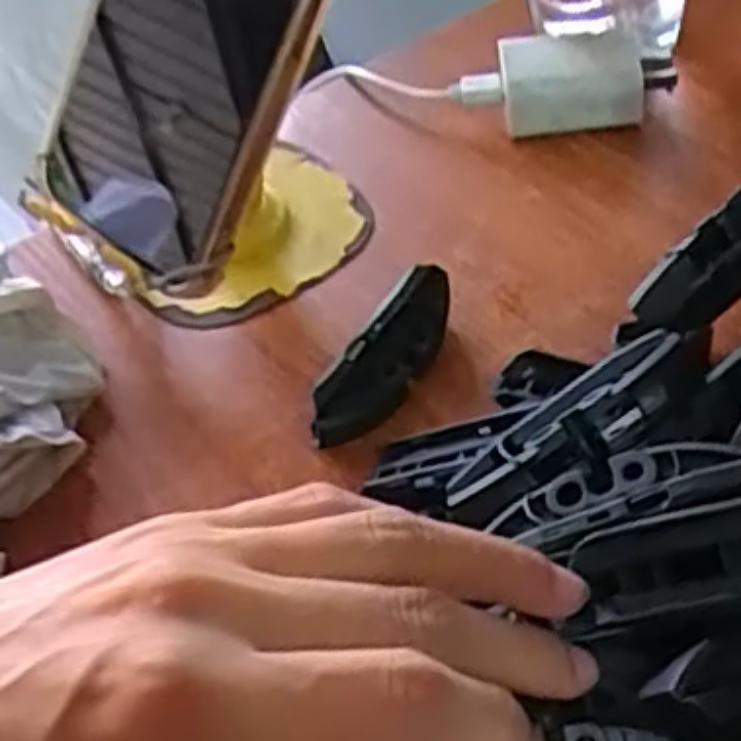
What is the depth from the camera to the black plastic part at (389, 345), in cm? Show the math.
Edge pixels: (448, 277), (316, 444)
True span across the line of sight ≈ 6.8 cm
Span in pixels = √((448 - 316)² + (444 - 277)²) = 213 px
Focal length ≈ 1110 px
Distance = focal length × true span / span in pixels = 1110 × 6.8 / 213 = 35.4 cm
